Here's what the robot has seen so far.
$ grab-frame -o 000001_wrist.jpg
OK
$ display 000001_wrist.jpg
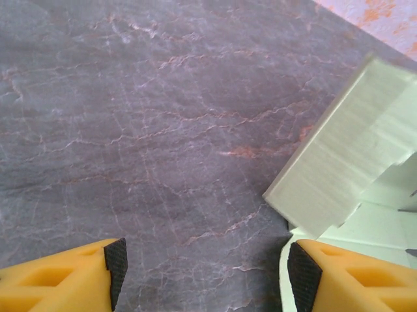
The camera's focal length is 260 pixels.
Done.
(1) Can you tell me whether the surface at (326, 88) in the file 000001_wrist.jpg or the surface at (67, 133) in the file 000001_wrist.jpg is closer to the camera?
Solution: the surface at (67, 133) in the file 000001_wrist.jpg
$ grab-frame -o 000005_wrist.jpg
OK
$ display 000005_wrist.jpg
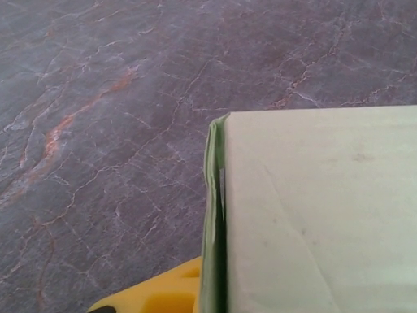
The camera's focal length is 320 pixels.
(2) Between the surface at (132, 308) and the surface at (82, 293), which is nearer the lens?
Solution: the surface at (132, 308)
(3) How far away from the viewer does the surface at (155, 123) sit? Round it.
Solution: 20 cm
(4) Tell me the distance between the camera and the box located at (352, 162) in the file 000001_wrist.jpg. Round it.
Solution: 13 cm
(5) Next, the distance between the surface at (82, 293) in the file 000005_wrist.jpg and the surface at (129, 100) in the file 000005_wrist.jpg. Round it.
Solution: 12 cm
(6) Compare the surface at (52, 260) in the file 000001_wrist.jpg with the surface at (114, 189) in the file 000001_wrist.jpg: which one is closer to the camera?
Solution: the surface at (52, 260) in the file 000001_wrist.jpg
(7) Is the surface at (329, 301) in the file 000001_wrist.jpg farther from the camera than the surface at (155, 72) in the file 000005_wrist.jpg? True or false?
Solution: false
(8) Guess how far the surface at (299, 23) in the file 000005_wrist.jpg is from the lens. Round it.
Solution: 27 cm
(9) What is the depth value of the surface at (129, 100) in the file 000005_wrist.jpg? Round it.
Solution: 21 cm
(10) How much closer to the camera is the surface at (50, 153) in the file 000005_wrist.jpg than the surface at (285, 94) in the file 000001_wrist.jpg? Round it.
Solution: 7 cm
